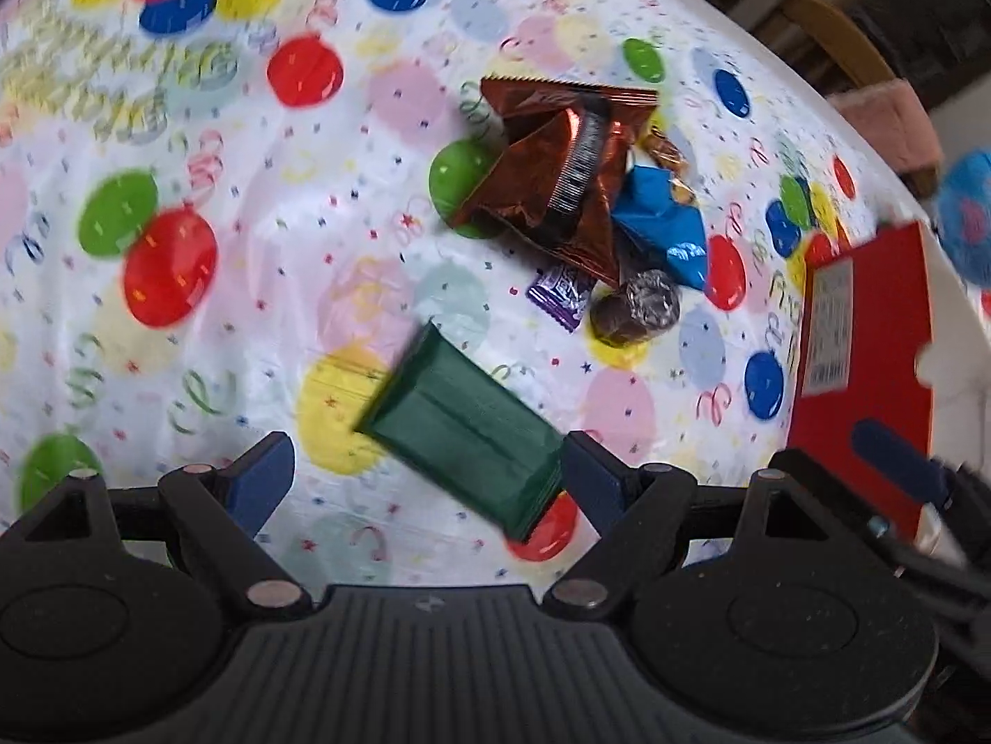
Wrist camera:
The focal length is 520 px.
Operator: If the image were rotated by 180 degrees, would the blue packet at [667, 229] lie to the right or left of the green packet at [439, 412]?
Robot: left
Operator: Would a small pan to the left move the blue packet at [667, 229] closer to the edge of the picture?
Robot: yes
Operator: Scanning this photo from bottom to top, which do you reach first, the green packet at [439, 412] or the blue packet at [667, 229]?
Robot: the green packet
